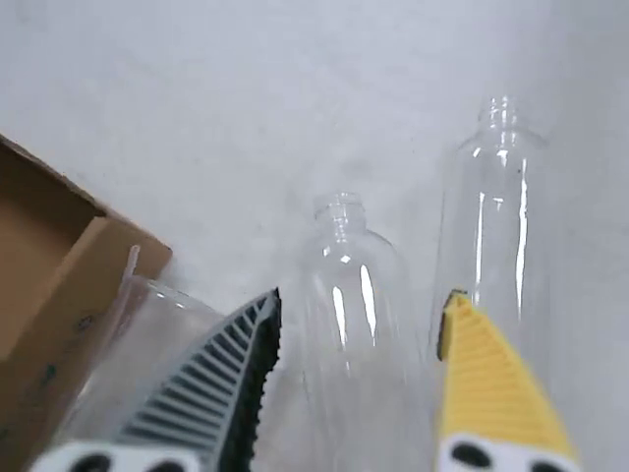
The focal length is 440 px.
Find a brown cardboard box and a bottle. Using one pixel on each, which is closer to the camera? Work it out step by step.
Brown cardboard box: at (42, 216), depth ≈ 24.9 cm
Bottle: at (361, 356), depth ≈ 19.0 cm
Comparison: 19.0 < 24.9
Answer: bottle
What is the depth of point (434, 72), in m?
0.229
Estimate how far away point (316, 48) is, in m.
0.247
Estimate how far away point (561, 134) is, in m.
0.206
